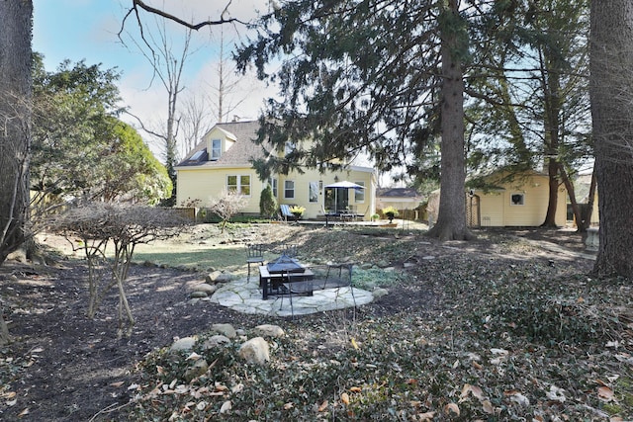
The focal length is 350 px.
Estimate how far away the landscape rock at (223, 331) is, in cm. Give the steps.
Opposite edges: (212, 325), (236, 335)
Real size ≈ 29.1 cm
Size in pixels = √((236 − 212)² + (335 − 325)²) = 26 px
Distance = focal length × real size / size in pixels = 350 × 29.1 / 26 = 391.7 cm
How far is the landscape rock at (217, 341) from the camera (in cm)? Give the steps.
Opposite edges: (203, 345), (230, 339)
Real size ≈ 26.4 cm
Size in pixels = √((230 − 203)² + (345 − 339)²) = 28 px
Distance = focal length × real size / size in pixels = 350 × 26.4 / 28 = 330.0 cm
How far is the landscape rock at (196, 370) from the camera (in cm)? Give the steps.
Opposite edges: (184, 377), (207, 362)
Real size ≈ 22.2 cm
Size in pixels = √((207 − 184)² + (377 − 362)²) = 27 px
Distance = focal length × real size / size in pixels = 350 × 22.2 / 27 = 287.8 cm
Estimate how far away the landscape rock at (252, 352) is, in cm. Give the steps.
Opposite edges: (238, 351), (269, 351)
Real size ≈ 27.8 cm
Size in pixels = 269 − 238 = 31 px
Distance = focal length × real size / size in pixels = 350 × 27.8 / 31 = 313.9 cm
